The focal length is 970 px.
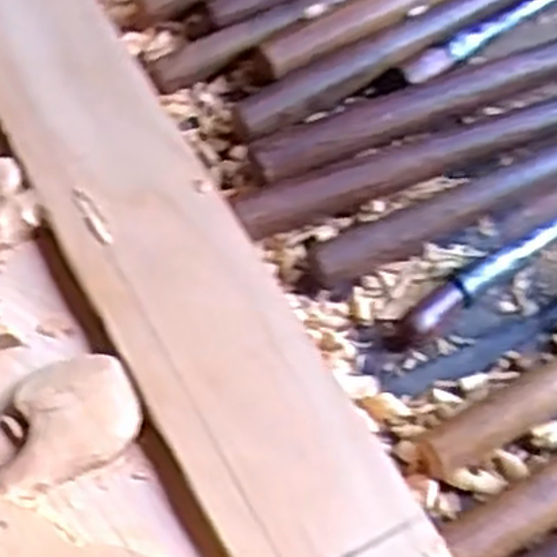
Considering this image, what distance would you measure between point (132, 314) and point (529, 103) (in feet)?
0.649

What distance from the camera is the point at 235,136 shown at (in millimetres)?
386

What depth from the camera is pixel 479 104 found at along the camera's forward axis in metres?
0.393

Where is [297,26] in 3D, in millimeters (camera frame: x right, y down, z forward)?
(8, -105, 407)

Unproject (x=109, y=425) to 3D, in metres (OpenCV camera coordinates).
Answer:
(-0.046, 0.041, 0.265)

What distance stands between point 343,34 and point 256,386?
190 millimetres

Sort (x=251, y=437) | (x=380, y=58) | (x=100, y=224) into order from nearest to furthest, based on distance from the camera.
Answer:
(x=251, y=437)
(x=100, y=224)
(x=380, y=58)

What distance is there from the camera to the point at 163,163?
0.310m

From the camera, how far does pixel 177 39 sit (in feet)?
1.360

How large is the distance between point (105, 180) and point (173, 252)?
0.036 metres

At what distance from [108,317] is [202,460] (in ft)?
0.177

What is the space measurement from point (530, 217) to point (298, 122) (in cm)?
9.7

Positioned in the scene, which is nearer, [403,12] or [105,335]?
[105,335]

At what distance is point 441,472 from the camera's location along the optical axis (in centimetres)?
31.2

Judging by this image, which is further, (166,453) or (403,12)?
(403,12)

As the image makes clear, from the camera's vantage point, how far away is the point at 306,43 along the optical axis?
402mm

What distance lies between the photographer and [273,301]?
285 millimetres

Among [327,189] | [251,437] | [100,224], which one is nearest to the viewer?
[251,437]

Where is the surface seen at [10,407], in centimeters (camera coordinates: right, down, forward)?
(-7.5, 3.6, 26.9)

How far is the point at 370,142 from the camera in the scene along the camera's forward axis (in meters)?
0.376

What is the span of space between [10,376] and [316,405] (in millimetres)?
89

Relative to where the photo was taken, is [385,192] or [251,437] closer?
[251,437]

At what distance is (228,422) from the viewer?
0.263 meters
